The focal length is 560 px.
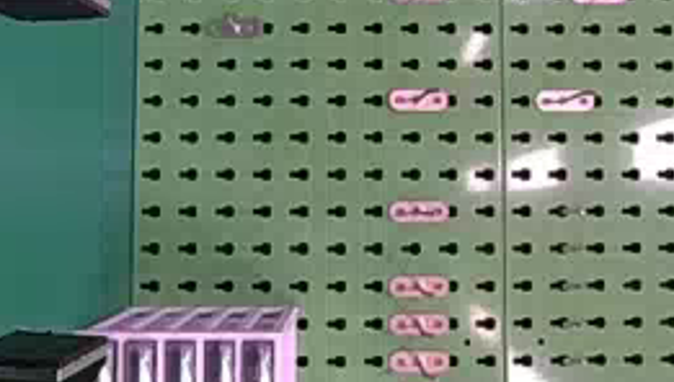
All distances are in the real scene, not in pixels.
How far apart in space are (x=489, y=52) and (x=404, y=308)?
0.36 meters

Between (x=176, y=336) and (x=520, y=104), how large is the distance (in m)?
0.53

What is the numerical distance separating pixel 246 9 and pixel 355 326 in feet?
1.49

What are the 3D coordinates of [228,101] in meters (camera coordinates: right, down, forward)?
(-0.151, -0.125, 0.779)

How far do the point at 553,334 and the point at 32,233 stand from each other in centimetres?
62.7

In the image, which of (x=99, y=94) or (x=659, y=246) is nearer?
(x=99, y=94)

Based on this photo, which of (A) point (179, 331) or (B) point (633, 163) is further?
(B) point (633, 163)

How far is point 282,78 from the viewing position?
75.3 centimetres

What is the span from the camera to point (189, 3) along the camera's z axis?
757 millimetres

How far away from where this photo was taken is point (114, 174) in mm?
692

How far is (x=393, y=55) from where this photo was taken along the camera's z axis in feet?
2.46

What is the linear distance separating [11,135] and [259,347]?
313 millimetres

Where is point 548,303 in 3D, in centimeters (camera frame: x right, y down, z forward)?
(28.3, 15.0, 73.9)

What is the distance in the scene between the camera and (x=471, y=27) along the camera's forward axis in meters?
0.75

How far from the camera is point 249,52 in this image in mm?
754

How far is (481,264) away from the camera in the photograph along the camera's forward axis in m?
0.74

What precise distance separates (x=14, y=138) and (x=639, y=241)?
0.74m

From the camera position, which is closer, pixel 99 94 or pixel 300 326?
pixel 99 94

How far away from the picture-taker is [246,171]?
2.466 ft

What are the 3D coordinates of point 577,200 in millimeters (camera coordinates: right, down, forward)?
(324, 12, 740)

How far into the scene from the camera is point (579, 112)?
74.1 cm
